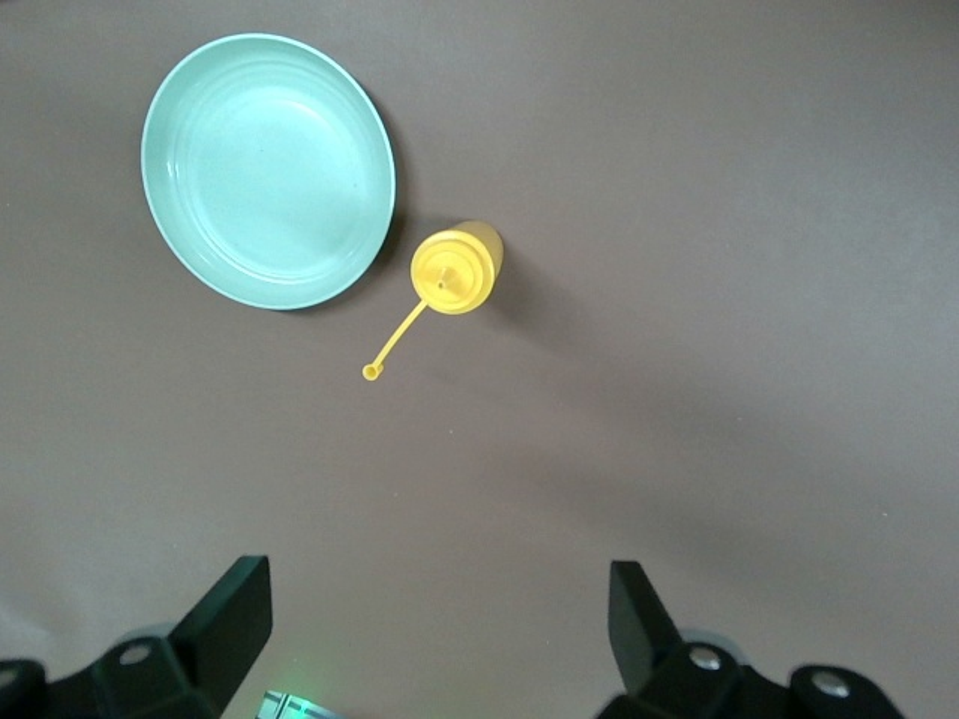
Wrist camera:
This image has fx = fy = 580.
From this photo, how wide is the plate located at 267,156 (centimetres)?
approx. 20 cm
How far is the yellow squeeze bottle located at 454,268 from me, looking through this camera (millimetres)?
approx. 322 mm
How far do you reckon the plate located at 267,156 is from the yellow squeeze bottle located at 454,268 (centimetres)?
approx. 23 cm
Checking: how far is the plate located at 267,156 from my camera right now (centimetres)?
approx. 45 cm
